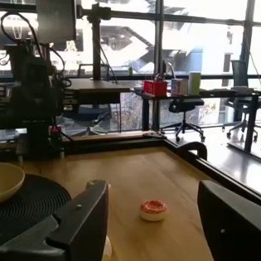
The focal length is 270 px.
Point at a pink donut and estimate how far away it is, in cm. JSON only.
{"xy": [152, 211], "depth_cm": 44.7}
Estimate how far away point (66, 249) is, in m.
0.059
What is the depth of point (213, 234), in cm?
9.2
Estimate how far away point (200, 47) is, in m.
3.947
